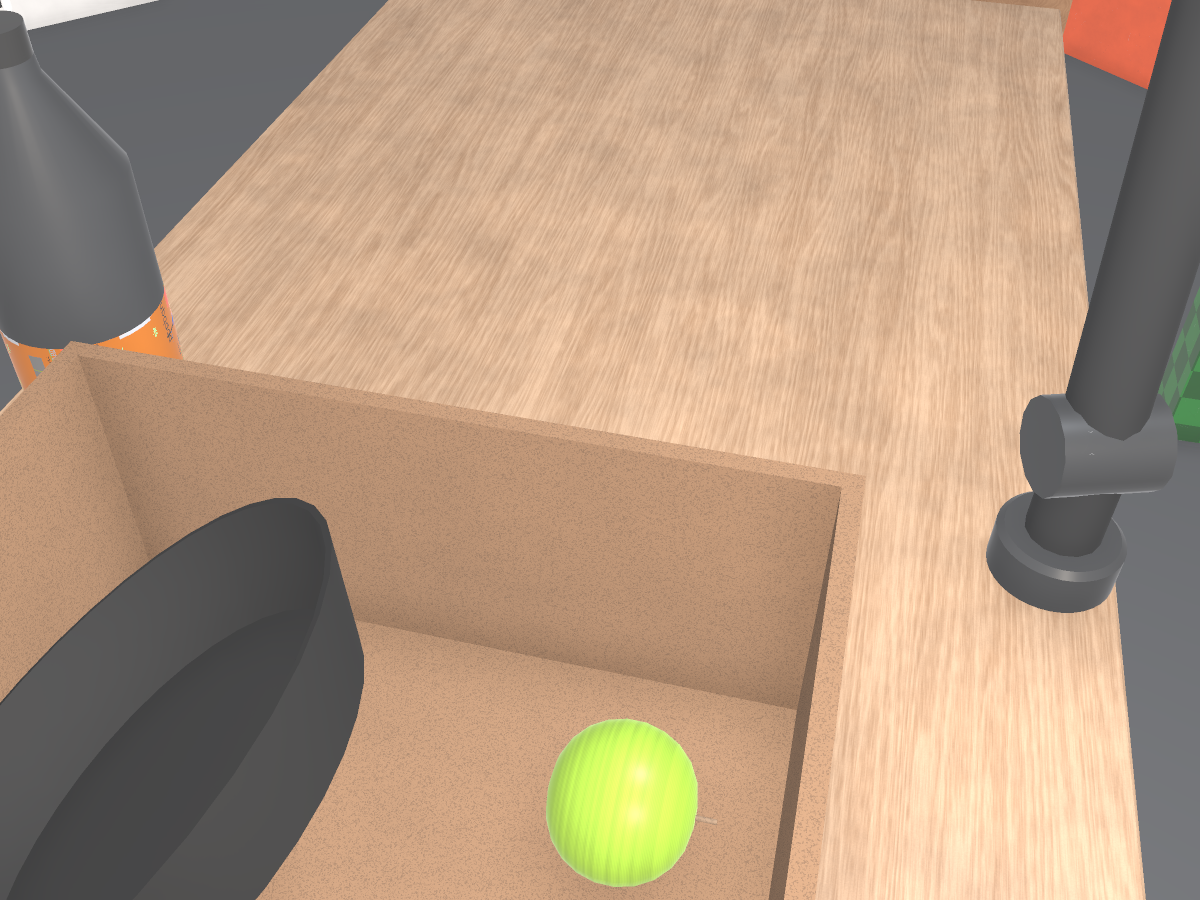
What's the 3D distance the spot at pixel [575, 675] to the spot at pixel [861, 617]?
172mm.
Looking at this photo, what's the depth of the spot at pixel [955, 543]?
754mm.
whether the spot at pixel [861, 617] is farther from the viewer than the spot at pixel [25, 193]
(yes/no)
Yes.
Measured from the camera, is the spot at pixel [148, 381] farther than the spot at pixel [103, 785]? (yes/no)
Yes.
